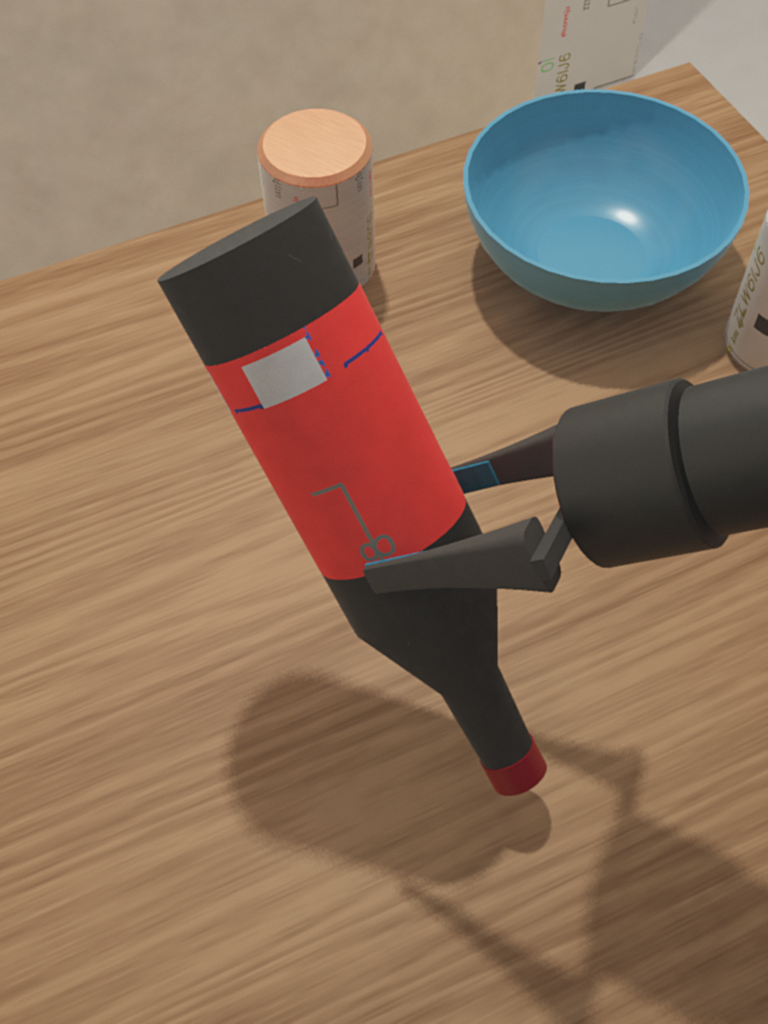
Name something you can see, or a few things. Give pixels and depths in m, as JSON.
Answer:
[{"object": "bottle", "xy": [350, 458], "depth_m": 0.474}, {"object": "bowl", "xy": [604, 197], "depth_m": 0.836}]

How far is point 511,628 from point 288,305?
0.276 m

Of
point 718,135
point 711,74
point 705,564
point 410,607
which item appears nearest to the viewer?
point 410,607

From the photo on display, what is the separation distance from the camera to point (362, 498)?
0.480 meters

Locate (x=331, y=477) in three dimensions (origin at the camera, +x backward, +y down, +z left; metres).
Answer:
(-0.477, -0.015, 0.022)

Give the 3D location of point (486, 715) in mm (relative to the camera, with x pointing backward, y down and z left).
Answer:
(-547, 99, -50)

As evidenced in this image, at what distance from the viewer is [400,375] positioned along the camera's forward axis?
491 mm

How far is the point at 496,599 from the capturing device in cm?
53.0

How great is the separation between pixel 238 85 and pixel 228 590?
59.6 centimetres

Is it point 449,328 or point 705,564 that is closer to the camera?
point 705,564

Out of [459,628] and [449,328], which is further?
[449,328]

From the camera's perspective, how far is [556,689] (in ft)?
2.076

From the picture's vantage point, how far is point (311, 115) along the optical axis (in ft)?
2.411

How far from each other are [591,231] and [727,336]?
0.135 m

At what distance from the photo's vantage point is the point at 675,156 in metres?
0.811

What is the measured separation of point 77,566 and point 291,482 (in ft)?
0.810

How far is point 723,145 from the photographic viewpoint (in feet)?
2.540

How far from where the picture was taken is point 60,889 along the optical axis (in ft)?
1.891
